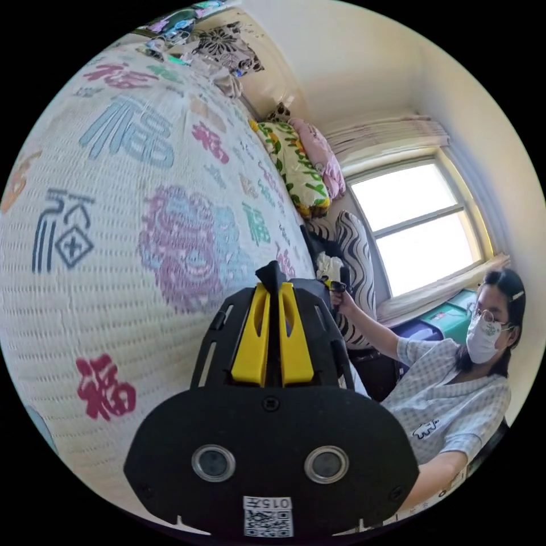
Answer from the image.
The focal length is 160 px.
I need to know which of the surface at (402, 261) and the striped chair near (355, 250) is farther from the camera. the surface at (402, 261)
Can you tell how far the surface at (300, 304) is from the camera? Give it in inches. roughly 3.9 inches
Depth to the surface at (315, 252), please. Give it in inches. roughly 35.1 inches
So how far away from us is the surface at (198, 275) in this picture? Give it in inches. roughly 6.5 inches
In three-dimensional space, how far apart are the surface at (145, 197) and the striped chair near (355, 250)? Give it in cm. roughly 111.6 centimeters
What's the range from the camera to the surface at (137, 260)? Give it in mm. roughly 105 millimeters
